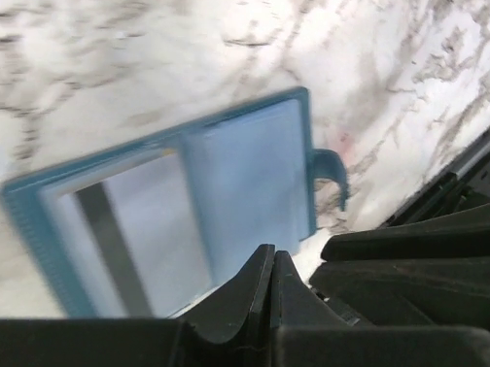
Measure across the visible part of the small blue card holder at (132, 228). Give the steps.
Actual size: about 16.5 cm
Edge pixels: (39, 265), (342, 166)
Apparent size = sqrt((342 - 39)^2 + (265 - 166)^2) = 319 px
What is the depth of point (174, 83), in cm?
17.1
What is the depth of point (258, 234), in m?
0.230
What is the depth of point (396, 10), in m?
0.249
